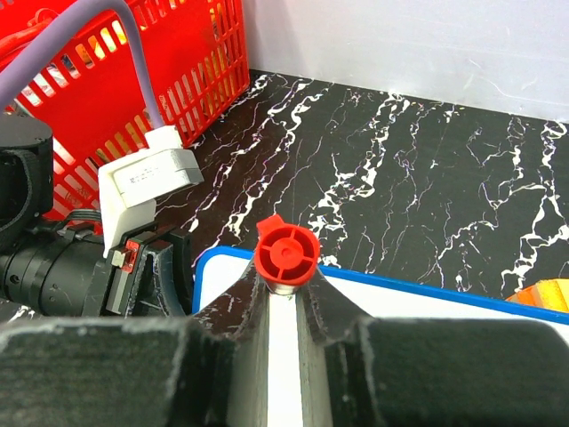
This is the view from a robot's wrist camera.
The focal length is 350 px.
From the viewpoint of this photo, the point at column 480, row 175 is 43 centimeters away.
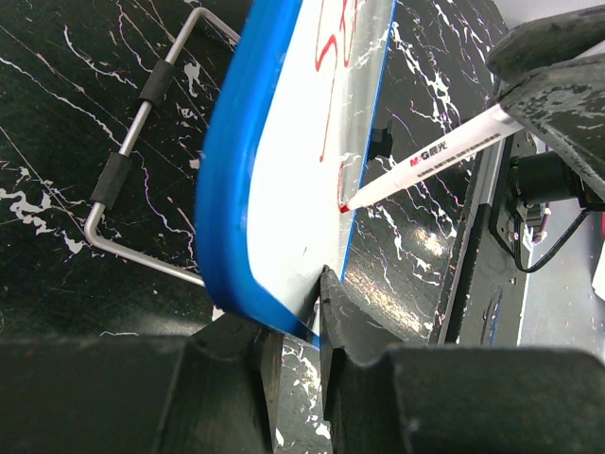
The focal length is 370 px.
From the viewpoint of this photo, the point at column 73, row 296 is 17 centimeters away.
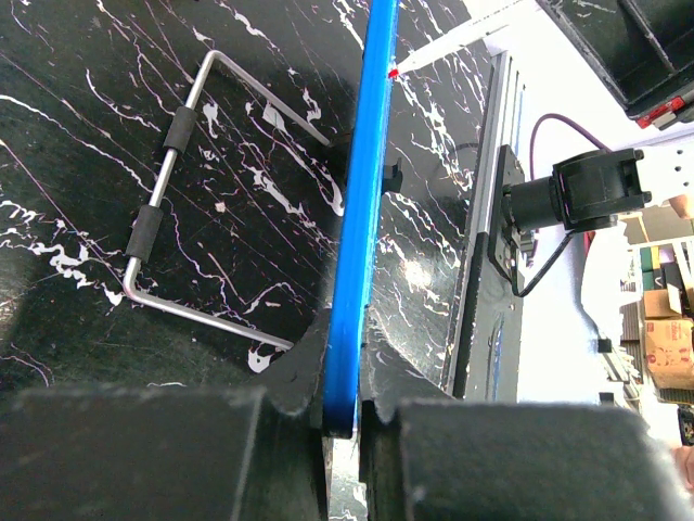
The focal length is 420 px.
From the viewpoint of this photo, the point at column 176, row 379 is 21 centimeters away.
